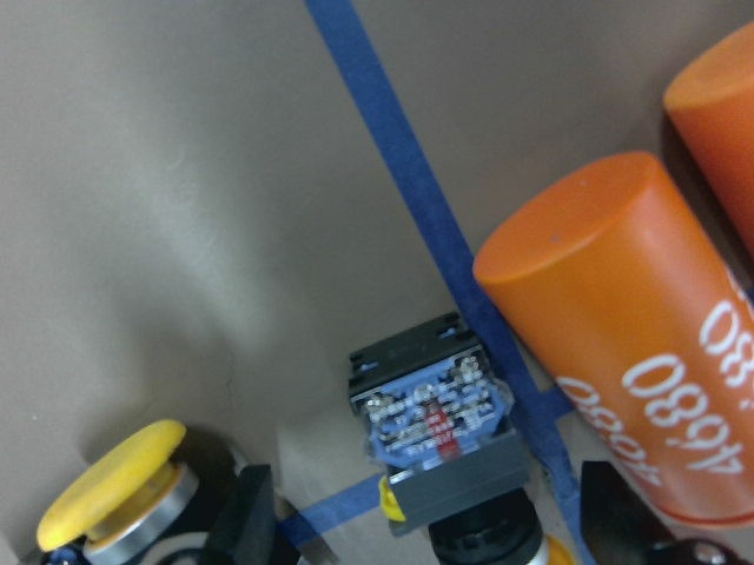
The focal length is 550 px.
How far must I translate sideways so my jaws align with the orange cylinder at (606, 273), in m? 0.031 metres right
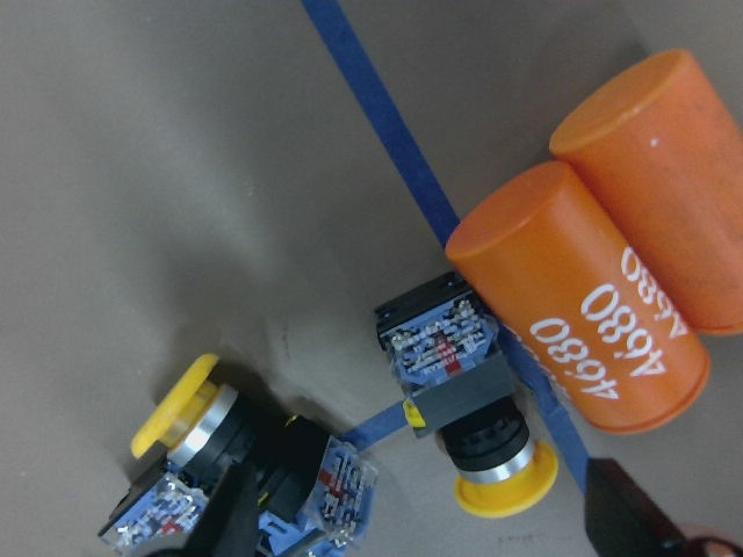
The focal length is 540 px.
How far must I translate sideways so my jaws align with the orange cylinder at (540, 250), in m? 0.034 metres right
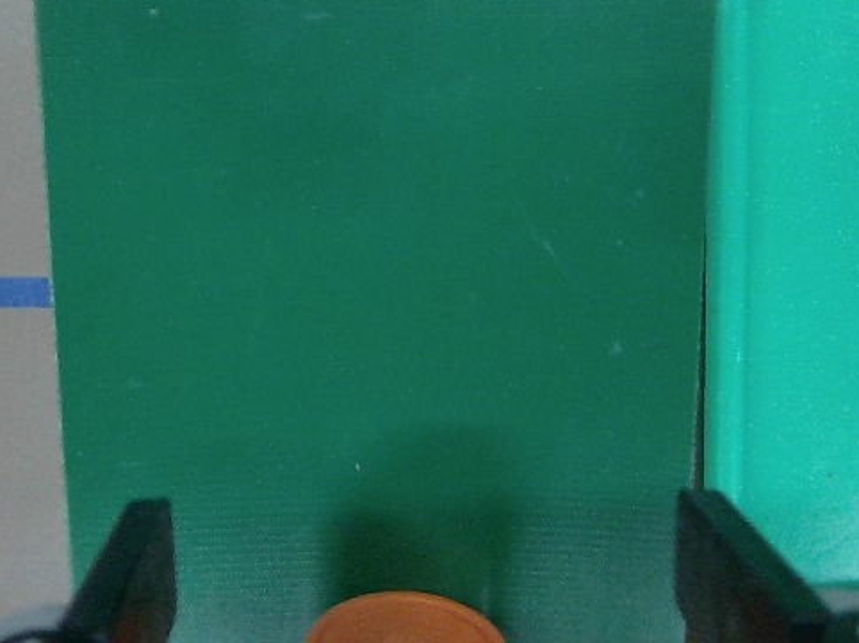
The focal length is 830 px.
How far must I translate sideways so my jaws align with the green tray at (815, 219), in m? 0.129 metres right
